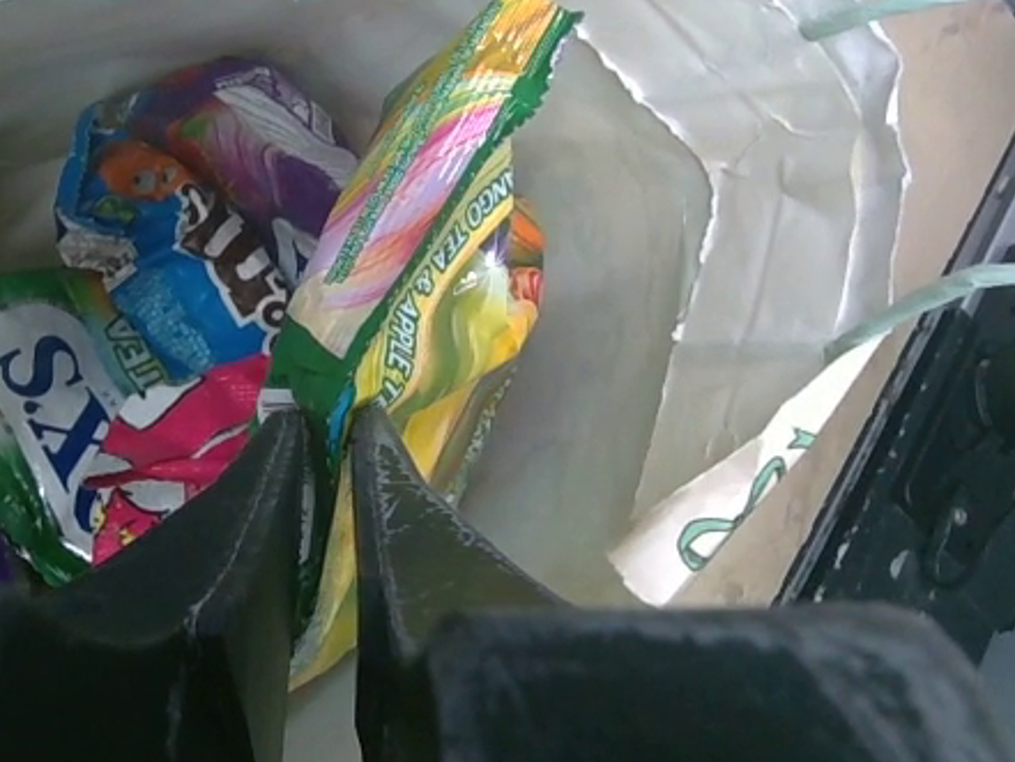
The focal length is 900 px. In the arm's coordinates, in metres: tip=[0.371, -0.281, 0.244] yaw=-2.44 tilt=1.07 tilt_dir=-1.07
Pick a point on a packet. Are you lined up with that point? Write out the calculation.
Packet: at (415, 305)
Going straight down, the gripper lands at: (328, 427)
Offset right in the image ≈ 0.013 m
Offset up in the image ≈ 0.020 m
Image right, in the arm's axes = (cos(yaw), sin(yaw)) = (cos(-2.44), sin(-2.44)) = (-0.764, -0.645)
Image up, in the arm's axes = (-sin(yaw), cos(yaw)) = (0.645, -0.764)
Move = offset right × image right + offset up × image up = 0.013 × (-0.764, -0.645) + 0.020 × (0.645, -0.764) = (0.003, -0.024) m
New position = tip + move = (0.371, -0.281) + (0.003, -0.024) = (0.374, -0.305) m
Distance to move = √(0.003² + (-0.024)²) = 0.024 m
Lined up (within 0.02 m)? 0.024 ≥ 0.02, so no
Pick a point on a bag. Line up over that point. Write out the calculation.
Bag: at (712, 155)
Going straight down, the gripper lands at: (328, 427)
Offset right in the image ≈ 0.083 m
Offset up in the image ≈ 0.056 m
Image right, in the arm's axes = (cos(yaw), sin(yaw)) = (cos(-2.44), sin(-2.44)) = (-0.764, -0.645)
Image up, in the arm's axes = (-sin(yaw), cos(yaw)) = (0.645, -0.764)
Move = offset right × image right + offset up × image up = 0.083 × (-0.764, -0.645) + 0.056 × (0.645, -0.764) = (-0.027, -0.096) m
New position = tip + move = (0.371, -0.281) + (-0.027, -0.096) = (0.344, -0.377) m
Distance to move = √((-0.027)² + (-0.096)²) = 0.100 m
Lined up before moving (within 0.02 m)? 0.100 ≥ 0.02, so no
